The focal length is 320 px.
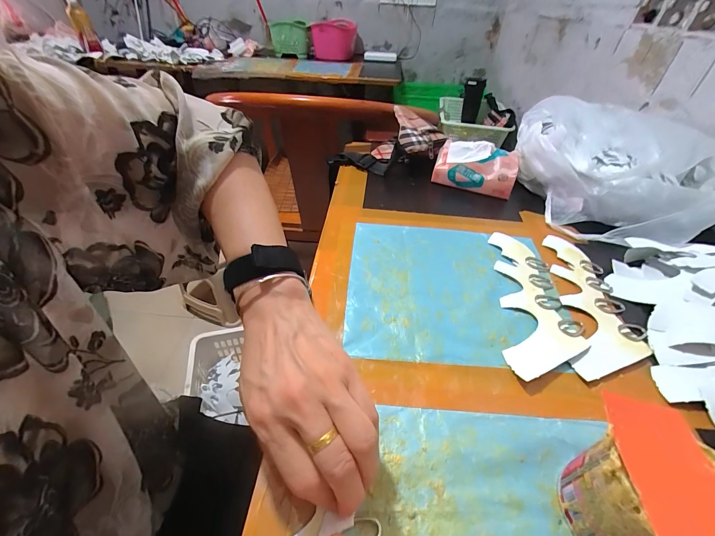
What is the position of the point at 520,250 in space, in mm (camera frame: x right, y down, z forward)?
(216, -23, 418)

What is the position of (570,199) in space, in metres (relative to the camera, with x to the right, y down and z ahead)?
(0.327, -0.105, 0.486)

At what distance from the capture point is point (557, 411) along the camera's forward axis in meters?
0.266

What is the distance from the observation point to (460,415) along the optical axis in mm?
260

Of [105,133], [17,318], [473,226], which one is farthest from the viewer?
[473,226]

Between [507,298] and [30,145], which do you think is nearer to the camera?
[30,145]

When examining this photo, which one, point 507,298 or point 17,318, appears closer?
point 17,318

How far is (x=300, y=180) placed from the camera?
82.6 cm

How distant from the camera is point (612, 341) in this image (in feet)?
1.033

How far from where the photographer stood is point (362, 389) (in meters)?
0.211

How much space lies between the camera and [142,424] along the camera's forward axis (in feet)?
0.907

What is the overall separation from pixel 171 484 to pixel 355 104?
2.070 ft

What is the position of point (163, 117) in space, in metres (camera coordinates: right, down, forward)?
(-0.161, -0.125, 0.262)

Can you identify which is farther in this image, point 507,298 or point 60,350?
point 507,298

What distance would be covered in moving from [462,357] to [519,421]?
0.217 feet

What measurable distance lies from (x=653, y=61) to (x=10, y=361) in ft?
3.370

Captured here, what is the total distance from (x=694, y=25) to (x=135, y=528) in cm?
105.6

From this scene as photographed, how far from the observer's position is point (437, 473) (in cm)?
22.7

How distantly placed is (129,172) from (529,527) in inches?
15.04

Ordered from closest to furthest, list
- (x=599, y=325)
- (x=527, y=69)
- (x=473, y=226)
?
(x=599, y=325), (x=473, y=226), (x=527, y=69)

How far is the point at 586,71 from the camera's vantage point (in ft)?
2.775

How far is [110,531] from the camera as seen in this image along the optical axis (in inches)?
9.38

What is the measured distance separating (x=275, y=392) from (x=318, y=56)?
158.0 cm
